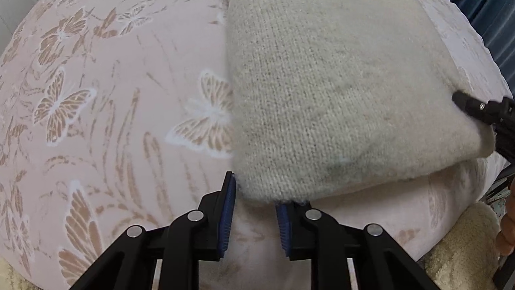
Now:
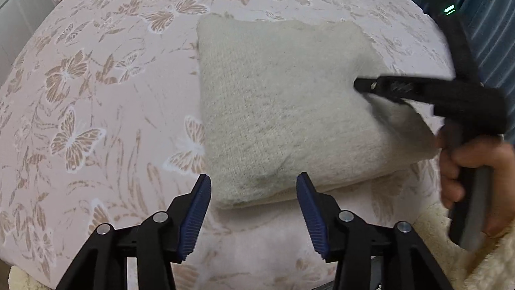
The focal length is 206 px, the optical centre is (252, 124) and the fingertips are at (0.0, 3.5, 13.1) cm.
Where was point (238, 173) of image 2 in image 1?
[298, 156]
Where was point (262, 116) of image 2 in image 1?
[336, 67]
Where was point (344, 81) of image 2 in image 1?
[417, 48]
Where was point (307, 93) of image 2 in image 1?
[385, 50]
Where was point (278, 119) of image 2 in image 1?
[359, 76]
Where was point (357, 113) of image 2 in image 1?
[438, 88]
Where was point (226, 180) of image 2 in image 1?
[274, 167]
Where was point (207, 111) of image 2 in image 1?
[242, 54]
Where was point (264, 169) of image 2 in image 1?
[343, 152]
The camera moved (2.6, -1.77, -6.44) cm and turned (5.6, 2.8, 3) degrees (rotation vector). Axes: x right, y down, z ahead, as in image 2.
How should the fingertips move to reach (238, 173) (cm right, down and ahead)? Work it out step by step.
In image 1: (298, 156)
Lens distortion: small
With the camera's turn undone = (298, 156) rotated by (-5.6, -2.8, -3) degrees = (290, 174)
Shift in x = 290 − 238 = 52 px
Pixels from centre = 290 − 252 = 38 px
Depth = (focal length × move right − pixels from centre × move ahead) / shift = (206 × 2.6 − 38 × (-6.44)) / 52 = (535.6 − (-244.72)) / 52 = 780.32 / 52 = 15.0 cm
Right of the camera ≈ -1.1 cm
Down from the camera ≈ 3.7 cm
From the fingertips = (right, down, depth) − fingertips = (-1.1, 3.7, 15.0) − (0.0, 3.5, 13.1) = (-1.1, 0.2, 1.9) cm
Between the fingers? no
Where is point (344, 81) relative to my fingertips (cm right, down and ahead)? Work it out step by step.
In image 1: (417, 48)
Lens distortion: too large to triangulate
Estimated depth ≈ 20.9 cm
Right of the camera ≈ 10.2 cm
Down from the camera ≈ -4.7 cm
From the fingertips = (right, down, depth) − fingertips = (10.2, -4.7, 20.9) − (0.0, 3.5, 13.1) = (10.2, -8.2, 7.8) cm
Between the fingers? no
